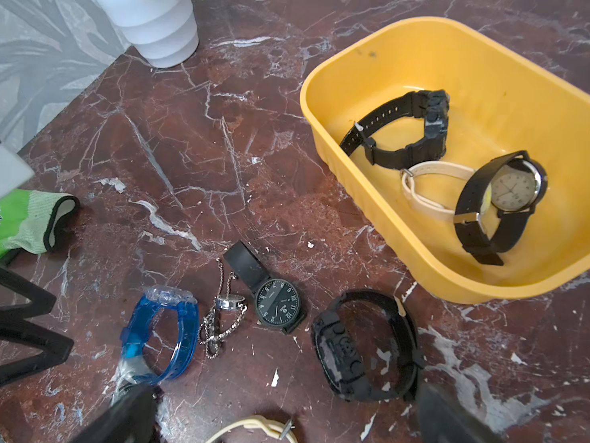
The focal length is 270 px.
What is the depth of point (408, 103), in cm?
27.3
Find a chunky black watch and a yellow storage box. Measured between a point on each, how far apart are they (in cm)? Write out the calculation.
Chunky black watch: at (424, 151), depth: about 23.9 cm
Yellow storage box: at (514, 107), depth: about 23.2 cm
Difference in the image plane: about 8.1 cm
Depth difference = 23.9 - 23.2 = 0.7 cm
Straight-line distance = sqrt(difference in the image plane^2 + depth difference^2) = sqrt(8.1^2 + 0.7^2) = 8.1 cm
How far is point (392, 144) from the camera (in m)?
0.282
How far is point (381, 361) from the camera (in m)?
0.209
